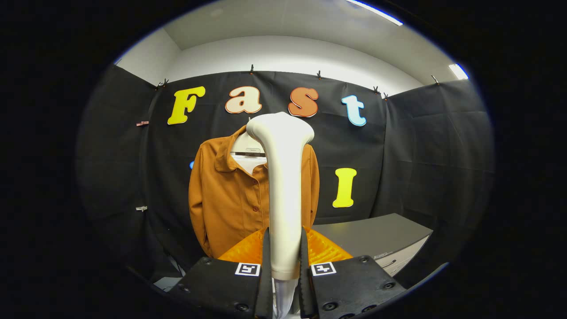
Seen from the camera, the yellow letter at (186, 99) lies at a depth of 75.8 cm.
